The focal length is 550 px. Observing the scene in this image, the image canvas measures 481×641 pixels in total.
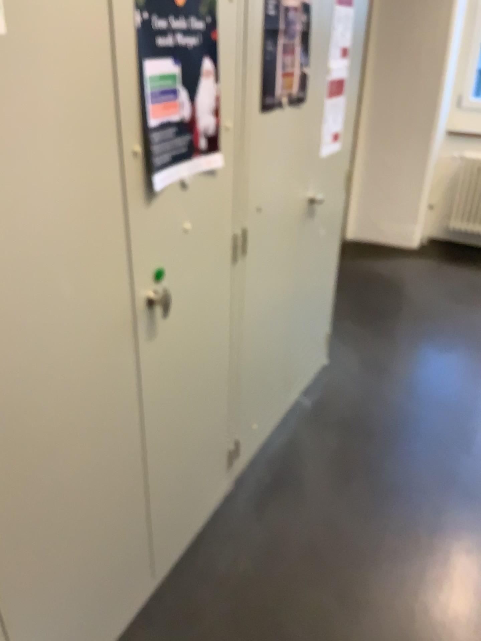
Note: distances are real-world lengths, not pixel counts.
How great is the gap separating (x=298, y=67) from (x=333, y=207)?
796 millimetres

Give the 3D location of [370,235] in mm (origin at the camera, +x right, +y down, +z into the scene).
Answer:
(1077, -641, 4496)

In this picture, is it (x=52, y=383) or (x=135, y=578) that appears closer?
(x=52, y=383)

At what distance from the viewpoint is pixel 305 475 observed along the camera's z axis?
6.86 ft

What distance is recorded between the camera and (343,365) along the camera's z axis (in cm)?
281

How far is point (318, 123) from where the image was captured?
78.0 inches

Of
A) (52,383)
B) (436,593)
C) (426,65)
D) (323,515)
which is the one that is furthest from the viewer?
(426,65)

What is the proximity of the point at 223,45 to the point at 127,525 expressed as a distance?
48.0 inches

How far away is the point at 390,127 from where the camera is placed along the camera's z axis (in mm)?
4109

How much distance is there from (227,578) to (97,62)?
147 cm

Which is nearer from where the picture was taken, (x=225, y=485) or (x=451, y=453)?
(x=225, y=485)

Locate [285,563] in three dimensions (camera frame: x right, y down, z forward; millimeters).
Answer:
(146, 794, 1742)

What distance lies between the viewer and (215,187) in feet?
4.67

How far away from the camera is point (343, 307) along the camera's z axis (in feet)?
11.1

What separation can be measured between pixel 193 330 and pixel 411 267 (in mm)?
3046

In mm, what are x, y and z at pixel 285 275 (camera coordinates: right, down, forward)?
(169, -140, 2008)

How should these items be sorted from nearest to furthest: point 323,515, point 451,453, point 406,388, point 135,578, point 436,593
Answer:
1. point 135,578
2. point 436,593
3. point 323,515
4. point 451,453
5. point 406,388

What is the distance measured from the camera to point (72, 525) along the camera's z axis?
3.93ft

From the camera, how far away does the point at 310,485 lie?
6.72 ft

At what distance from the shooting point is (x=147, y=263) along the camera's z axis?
1203mm

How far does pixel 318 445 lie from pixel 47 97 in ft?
5.73

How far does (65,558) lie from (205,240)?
0.82 metres
